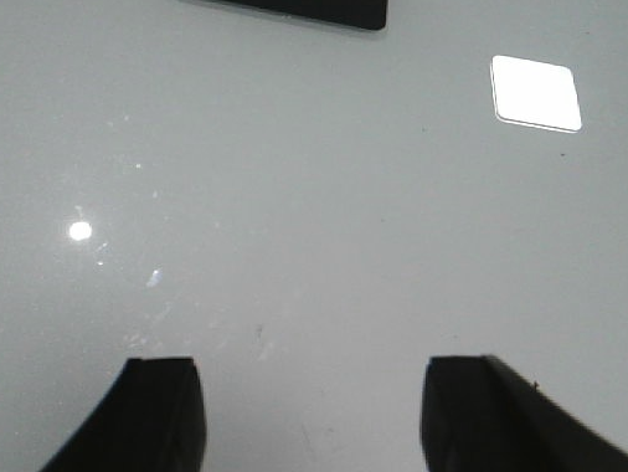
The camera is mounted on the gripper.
Question: What is the distance between the spot at (89, 302) and the spot at (175, 174), measured point to point (centimetres)?
Answer: Just about 9.4 cm.

Question: What depth does the camera see the spot at (175, 174) at (centimetres)?
Answer: About 36.6 cm from the camera.

Question: Figure out whether the spot at (459, 434) or the spot at (114, 167) is nearer the camera.
Answer: The spot at (459, 434) is closest.

Question: What distance separates the spot at (89, 302) from the camera (centimetres)?
Answer: About 31.4 cm.

Question: Which one is more in the foreground, the spot at (107, 429) or the spot at (356, 442)?
Answer: The spot at (107, 429) is closer.

Question: Give me the direct distance from the spot at (114, 167) to the spot at (459, 434). In centimetres, please.
Answer: The distance is about 31.0 cm.

Question: What is the distance between the camera and the spot at (504, 359) (centimetres)?
Answer: Estimated at 33.4 cm.

